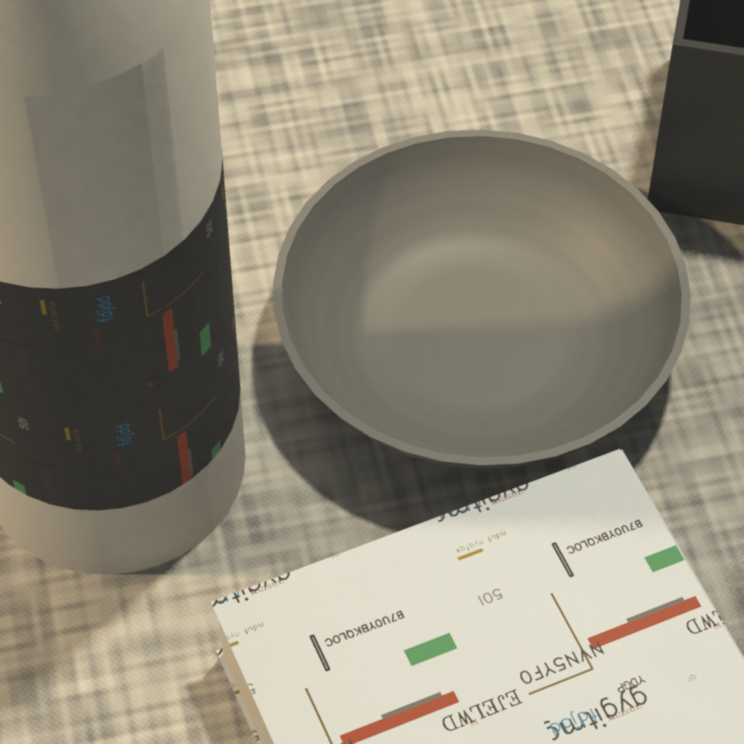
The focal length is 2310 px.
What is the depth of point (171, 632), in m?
0.739
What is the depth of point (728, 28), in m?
0.856
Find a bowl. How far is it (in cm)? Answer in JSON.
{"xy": [481, 298], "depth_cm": 80.9}
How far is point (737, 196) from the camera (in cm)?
82.1
